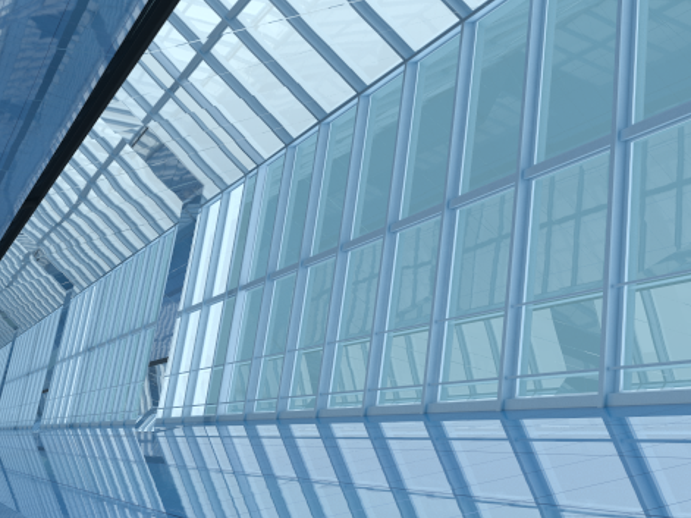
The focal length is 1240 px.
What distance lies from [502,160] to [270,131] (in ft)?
61.0

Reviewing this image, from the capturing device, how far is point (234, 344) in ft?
80.0

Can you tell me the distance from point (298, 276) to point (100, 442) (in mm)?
4994

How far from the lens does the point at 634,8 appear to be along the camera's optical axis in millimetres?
11535

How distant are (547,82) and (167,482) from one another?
102ft

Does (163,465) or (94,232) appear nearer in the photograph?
(163,465)

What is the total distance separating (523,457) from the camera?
7.92 metres

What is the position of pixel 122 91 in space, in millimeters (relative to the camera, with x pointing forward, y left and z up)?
(12817, 2273, 1681)

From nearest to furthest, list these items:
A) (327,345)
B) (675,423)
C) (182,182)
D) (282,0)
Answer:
(675,423), (282,0), (327,345), (182,182)

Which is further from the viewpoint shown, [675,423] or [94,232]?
[94,232]

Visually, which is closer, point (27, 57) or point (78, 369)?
point (27, 57)

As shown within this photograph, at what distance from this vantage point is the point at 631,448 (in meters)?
7.35

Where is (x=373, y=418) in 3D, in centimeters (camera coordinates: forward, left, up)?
(1542, -34, -175)

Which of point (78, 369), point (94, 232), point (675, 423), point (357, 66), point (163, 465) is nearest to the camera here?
point (675, 423)

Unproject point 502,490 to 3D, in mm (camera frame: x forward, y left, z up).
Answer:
(6459, -763, -1064)

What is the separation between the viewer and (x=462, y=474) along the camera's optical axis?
7516 mm

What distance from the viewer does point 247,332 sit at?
1567 inches

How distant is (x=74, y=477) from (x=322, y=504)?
709cm

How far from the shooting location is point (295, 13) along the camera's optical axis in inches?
463

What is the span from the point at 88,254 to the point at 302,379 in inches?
275

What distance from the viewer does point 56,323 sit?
54929 mm

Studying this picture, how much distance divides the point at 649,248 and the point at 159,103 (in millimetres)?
28287

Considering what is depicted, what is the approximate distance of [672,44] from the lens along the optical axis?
43.7 metres
